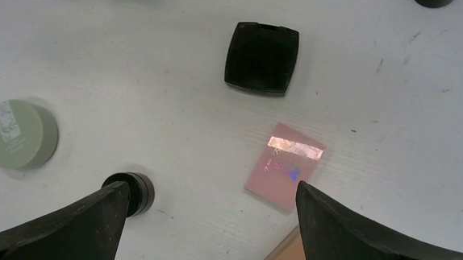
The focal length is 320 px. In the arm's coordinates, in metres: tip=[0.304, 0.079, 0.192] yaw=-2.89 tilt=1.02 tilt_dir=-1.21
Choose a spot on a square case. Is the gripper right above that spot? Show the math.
Square case: at (263, 58)
Spot straight below the gripper: (248, 193)
Error right in the picture ≈ 0.018 m
Error up in the picture ≈ 0.129 m
Picture right, in the arm's axes = (cos(yaw), sin(yaw)) = (cos(-2.89), sin(-2.89)) = (-0.969, -0.249)
Picture up, in the arm's axes = (-sin(yaw), cos(yaw)) = (0.249, -0.969)
Move = error right × picture right + error up × picture up = 0.018 × (-0.969, -0.249) + 0.129 × (0.249, -0.969) = (0.015, -0.129) m
Target = tip + move = (0.304, 0.079) + (0.015, -0.129) = (0.319, -0.050) m
Distance to move = √(0.015² + (-0.129)²) = 0.130 m
Lined up (within 0.02 m)? 0.130 ≥ 0.02, so no
